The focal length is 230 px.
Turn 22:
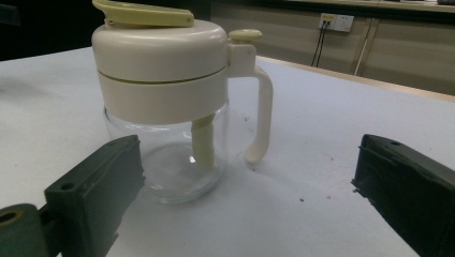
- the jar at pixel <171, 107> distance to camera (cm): 12.6
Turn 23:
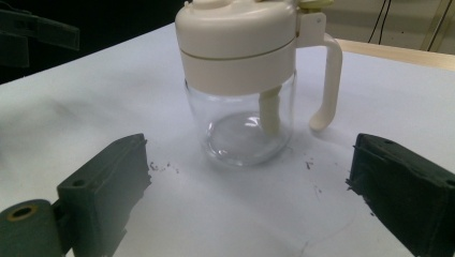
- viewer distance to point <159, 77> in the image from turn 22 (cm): 11.7
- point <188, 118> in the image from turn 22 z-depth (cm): 13.3
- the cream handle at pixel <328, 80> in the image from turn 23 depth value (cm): 17.8
